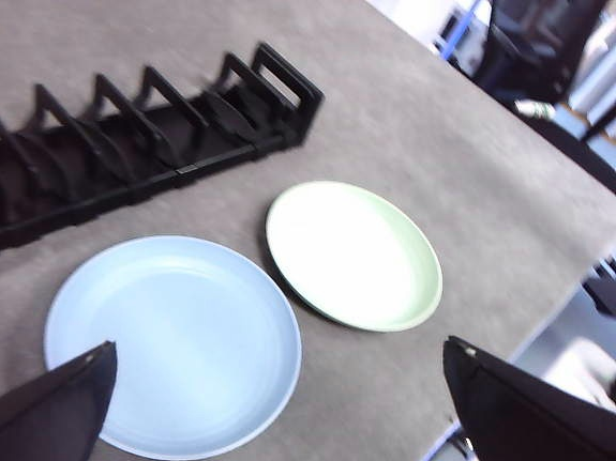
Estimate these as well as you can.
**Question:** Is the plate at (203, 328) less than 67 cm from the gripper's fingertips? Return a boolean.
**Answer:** True

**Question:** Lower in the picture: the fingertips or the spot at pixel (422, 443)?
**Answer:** The spot at pixel (422, 443) is lower in the picture.

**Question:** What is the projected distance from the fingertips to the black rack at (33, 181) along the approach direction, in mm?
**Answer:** 271 mm in the pointing direction.

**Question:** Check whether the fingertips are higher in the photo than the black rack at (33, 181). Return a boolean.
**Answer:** False.

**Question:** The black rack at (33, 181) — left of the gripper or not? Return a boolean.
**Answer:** True

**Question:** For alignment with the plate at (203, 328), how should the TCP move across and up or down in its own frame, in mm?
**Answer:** Move the gripper 68 mm to the left and 134 mm down.

